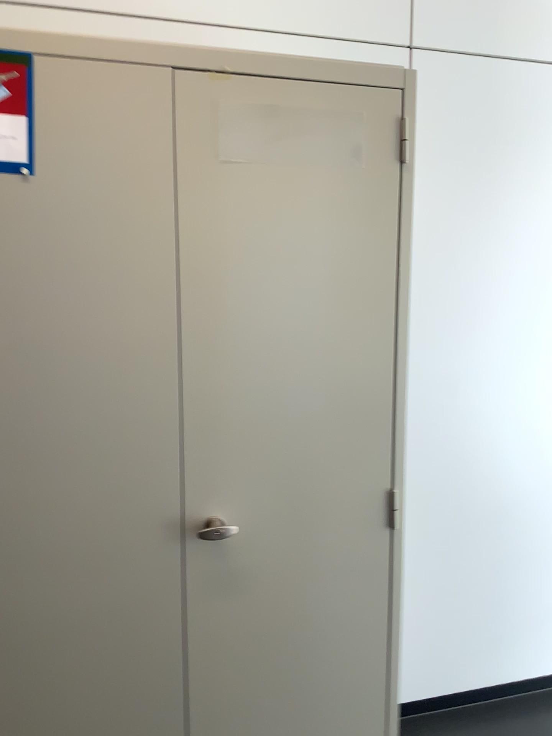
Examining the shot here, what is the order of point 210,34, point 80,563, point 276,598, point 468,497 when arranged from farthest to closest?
1. point 468,497
2. point 210,34
3. point 276,598
4. point 80,563

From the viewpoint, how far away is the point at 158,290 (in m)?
1.19

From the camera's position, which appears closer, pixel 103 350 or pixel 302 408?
pixel 103 350

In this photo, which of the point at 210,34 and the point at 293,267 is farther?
the point at 210,34

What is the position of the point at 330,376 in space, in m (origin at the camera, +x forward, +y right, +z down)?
(1.31, 0.11, 0.02)

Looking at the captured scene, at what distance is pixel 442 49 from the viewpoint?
181 cm

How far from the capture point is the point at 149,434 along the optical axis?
1222 mm

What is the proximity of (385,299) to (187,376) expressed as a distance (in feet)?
1.49

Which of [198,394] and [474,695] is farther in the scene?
[474,695]

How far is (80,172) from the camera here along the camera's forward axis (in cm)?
113

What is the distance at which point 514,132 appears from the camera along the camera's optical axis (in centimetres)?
191

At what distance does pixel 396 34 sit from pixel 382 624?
1595 millimetres

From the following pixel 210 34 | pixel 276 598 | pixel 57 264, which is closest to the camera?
pixel 57 264

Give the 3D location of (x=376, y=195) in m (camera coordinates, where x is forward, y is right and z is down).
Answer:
(1.28, 0.21, -0.36)

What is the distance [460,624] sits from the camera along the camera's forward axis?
2096 mm

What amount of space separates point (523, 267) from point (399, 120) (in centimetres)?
91

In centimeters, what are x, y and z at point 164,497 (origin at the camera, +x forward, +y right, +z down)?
(125, -23, 27)

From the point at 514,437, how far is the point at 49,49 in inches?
68.5

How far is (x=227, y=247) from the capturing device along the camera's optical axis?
1.21 m

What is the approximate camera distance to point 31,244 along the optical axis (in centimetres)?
112

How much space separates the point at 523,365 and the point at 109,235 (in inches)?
57.0

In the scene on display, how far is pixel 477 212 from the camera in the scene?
1.91m

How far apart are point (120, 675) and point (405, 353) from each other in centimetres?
91
